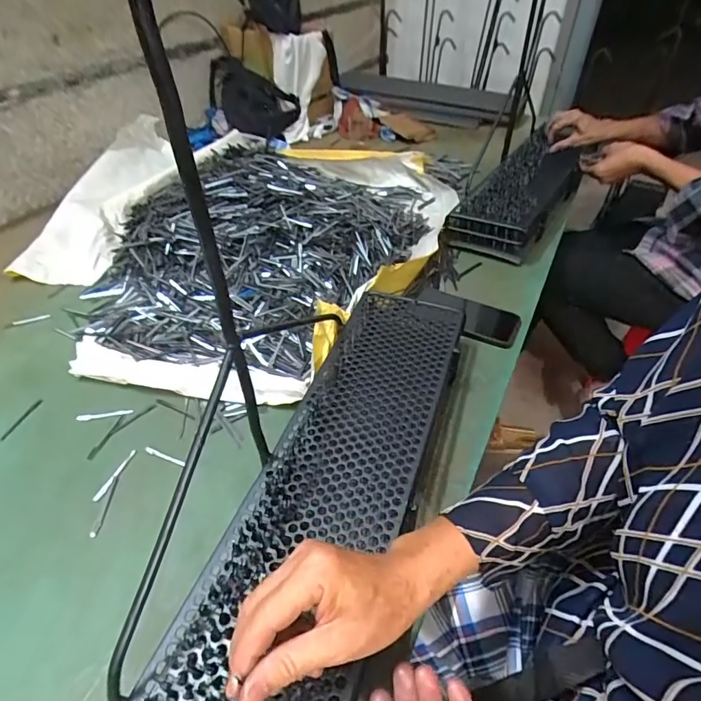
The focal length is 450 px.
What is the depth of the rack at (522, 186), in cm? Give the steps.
Opposite edges: (546, 124), (454, 247)
Actual span ≈ 31.1 cm
Span in pixels = √((546 − 454)² + (247 − 124)²) = 154 px
Depth = focal length × actual span ÷ span in pixels = 450 × 31.1 ÷ 154 = 90.9 cm
